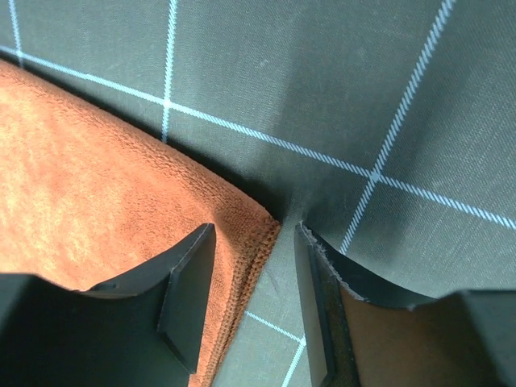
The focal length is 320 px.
| required lateral move for the brown towel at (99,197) | Left |
| fingertip plane to the brown towel | 3 centimetres |
